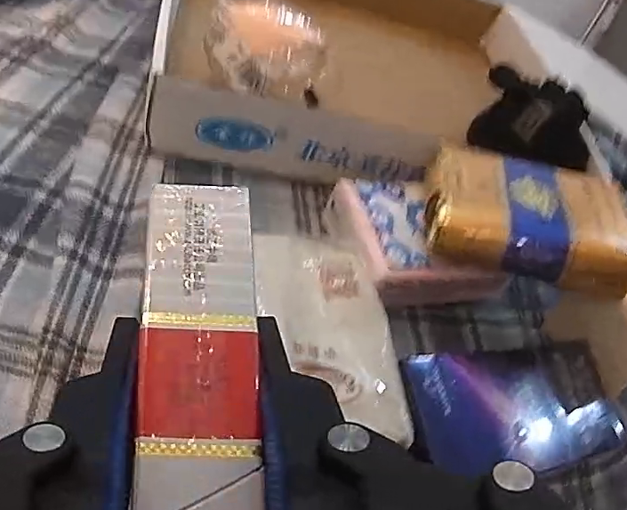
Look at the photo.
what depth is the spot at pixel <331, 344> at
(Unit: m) roughly 0.167 m
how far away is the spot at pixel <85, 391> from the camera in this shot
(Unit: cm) roughly 8.9 cm
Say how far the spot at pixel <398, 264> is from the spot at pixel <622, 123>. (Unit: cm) roughly 42.1 cm
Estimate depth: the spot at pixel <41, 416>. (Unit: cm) roughly 13.8 cm
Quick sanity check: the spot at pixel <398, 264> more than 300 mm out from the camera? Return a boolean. false
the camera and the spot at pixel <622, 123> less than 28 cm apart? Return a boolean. false
